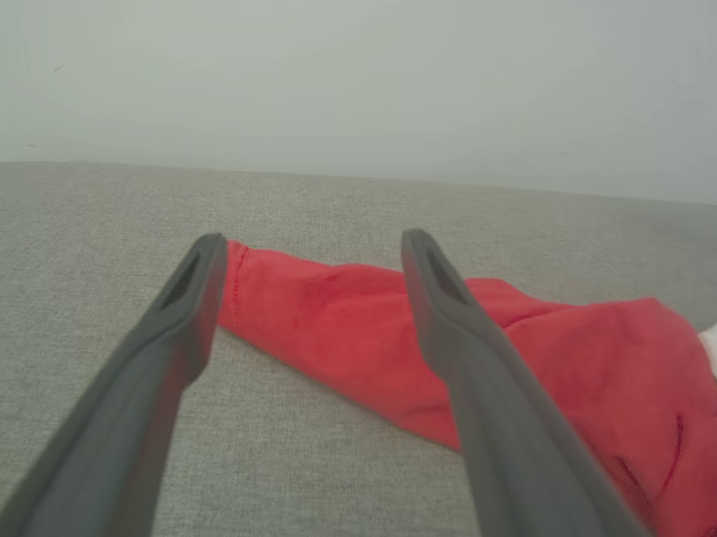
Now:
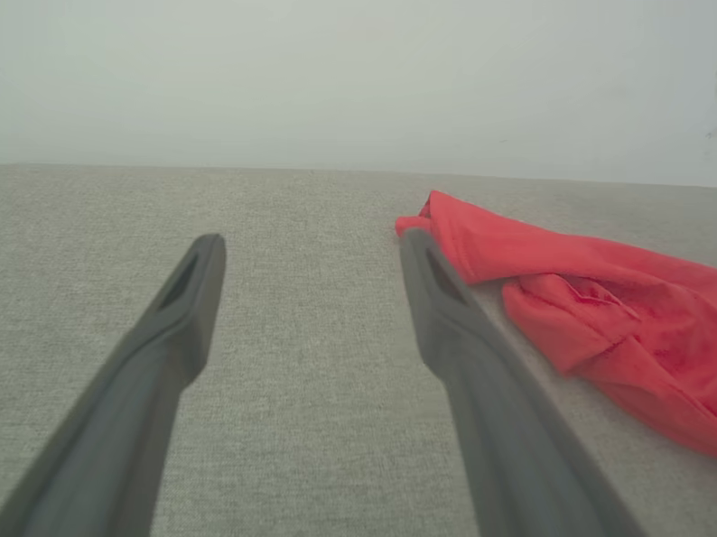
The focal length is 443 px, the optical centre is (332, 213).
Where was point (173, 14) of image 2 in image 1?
[233, 17]
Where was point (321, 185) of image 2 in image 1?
[381, 195]
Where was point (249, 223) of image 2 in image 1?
[312, 233]
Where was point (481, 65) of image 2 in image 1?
[545, 74]
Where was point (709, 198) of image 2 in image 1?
out of view
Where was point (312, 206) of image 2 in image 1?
[374, 217]
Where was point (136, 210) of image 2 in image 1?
[198, 215]
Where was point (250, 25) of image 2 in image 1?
[309, 29]
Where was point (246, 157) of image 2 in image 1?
[296, 161]
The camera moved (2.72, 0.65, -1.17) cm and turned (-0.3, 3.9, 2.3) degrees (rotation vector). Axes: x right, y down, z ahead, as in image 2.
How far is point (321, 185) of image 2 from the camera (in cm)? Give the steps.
In image 1: (381, 195)
Lens distortion: small
Corrected for the turn = (381, 195) rotated by (0.3, -3.9, -2.3) degrees = (350, 191)
Disparity in x = 350 - 321 = 29 px
Pixels from centre = 350 - 332 = 18 px
Depth = (focal length * move right - pixels from centre * move ahead) / disparity = (443 * 2.72 - 18 * (-1.17)) / 29 = (1204.96 - (-21.06)) / 29 = 1226.02 / 29 = 42.3 cm
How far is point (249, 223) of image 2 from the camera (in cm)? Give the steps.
In image 1: (312, 233)
Lens distortion: small
Corrected for the turn = (312, 233) rotated by (0.3, -3.9, -2.3) degrees = (282, 232)
Disparity in x = 282 - 249 = 33 px
Pixels from centre = 282 - 332 = -50 px
Depth = (focal length * move right - pixels from centre * move ahead) / disparity = (443 * 2.72 - (-50) * (-1.17)) / 33 = (1204.96 - 58.5) / 33 = 1146.46 / 33 = 34.7 cm
